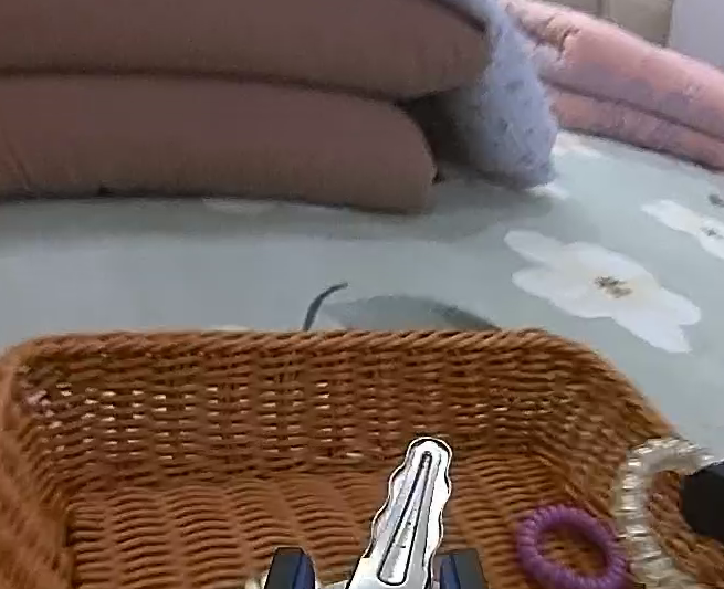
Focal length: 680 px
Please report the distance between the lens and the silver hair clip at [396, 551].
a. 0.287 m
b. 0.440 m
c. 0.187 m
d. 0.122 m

d. 0.122 m

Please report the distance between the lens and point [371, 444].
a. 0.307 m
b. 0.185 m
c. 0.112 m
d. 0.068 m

a. 0.307 m

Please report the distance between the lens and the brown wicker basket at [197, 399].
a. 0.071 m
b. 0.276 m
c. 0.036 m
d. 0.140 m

b. 0.276 m

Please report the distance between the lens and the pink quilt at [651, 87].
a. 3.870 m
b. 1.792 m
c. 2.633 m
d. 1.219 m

d. 1.219 m

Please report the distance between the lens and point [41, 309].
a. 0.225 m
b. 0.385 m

b. 0.385 m

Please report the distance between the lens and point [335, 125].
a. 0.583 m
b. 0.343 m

a. 0.583 m

